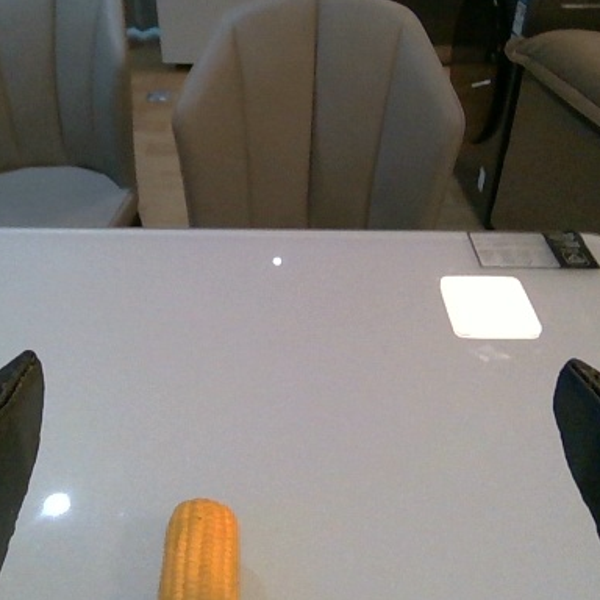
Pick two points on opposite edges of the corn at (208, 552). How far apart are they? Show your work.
Real size: about 4.7 cm
Endpoints: (163, 552), (239, 552)
Apparent size = 239 - 163 = 76 px
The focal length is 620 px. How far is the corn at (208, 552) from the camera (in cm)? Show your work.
Depth = focal length * real size / apparent size = 620 * 4.7 / 76 = 38.3 cm
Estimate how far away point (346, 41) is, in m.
0.991
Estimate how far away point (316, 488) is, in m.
0.480
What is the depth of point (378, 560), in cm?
42.8
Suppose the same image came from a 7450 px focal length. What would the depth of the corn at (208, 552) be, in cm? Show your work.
Depth = focal length * real size / apparent size = 7450 * 4.7 / 76 = 460.7 cm
